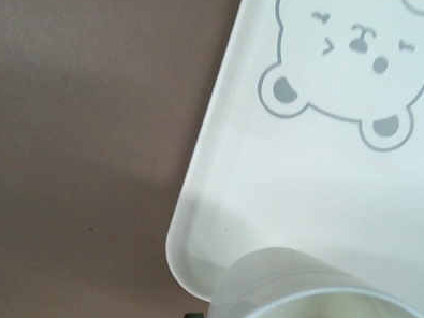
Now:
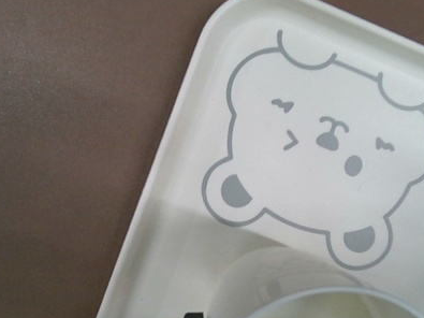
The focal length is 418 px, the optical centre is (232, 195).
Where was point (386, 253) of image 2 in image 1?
[409, 137]
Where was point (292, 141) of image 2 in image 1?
[329, 47]
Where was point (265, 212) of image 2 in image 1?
[309, 106]
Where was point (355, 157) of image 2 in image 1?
[382, 58]
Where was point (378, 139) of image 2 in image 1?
[401, 41]
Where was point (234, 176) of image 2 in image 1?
[283, 78]
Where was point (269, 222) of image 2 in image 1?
[312, 114]
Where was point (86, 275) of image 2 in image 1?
[170, 162]
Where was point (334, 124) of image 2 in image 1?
[363, 31]
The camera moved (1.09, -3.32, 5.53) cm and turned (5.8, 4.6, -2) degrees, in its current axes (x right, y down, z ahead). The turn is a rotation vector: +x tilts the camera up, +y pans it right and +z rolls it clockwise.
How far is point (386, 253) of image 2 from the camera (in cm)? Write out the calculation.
In image 1: (409, 137)
Lens distortion: small
With the camera's turn undone = (409, 137) rotated by (-5.8, -4.6, 2) degrees = (371, 186)
Shift in y = 186 - 253 = -67 px
Pixels from centre = 186 - 195 = -9 px
Depth = (focal length × move down - pixels from centre × move ahead) / shift = (418 × (-3.32) - (-9) × 5.53) / (-67) = (-1387.76 - (-49.77)) / (-67) = -1337.99 / (-67) = 20.0 cm
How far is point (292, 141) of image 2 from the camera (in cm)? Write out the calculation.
In image 1: (329, 47)
Lens distortion: small
With the camera's turn undone = (329, 47) rotated by (-5.8, -4.6, 2) degrees = (296, 98)
Shift in y = 98 - 141 = -43 px
Pixels from centre = 98 - 195 = -97 px
Depth = (focal length × move down - pixels from centre × move ahead) / shift = (418 × (-3.32) - (-97) × 5.53) / (-43) = (-1387.76 - (-536.41)) / (-43) = -851.35 / (-43) = 19.8 cm
